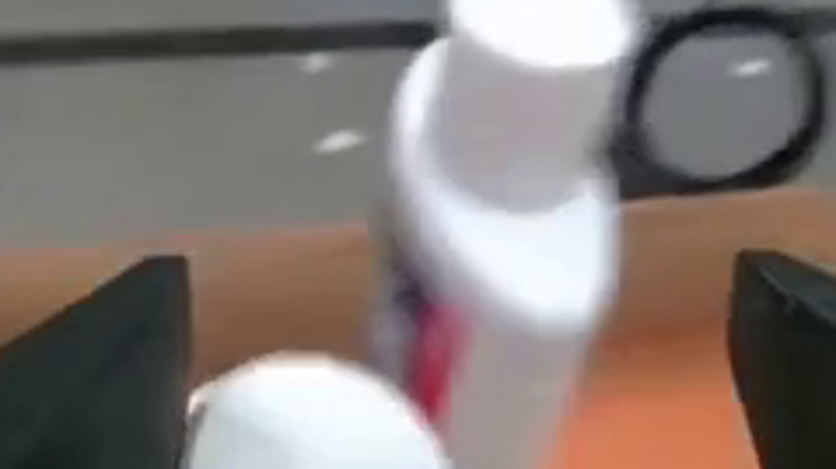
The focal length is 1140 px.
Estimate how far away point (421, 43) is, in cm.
184.4
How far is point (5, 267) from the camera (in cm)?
26.6
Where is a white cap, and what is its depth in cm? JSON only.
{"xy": [543, 22], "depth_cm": 16.6}
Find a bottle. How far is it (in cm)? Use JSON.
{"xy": [505, 204], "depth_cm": 17.4}
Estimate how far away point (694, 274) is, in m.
0.34
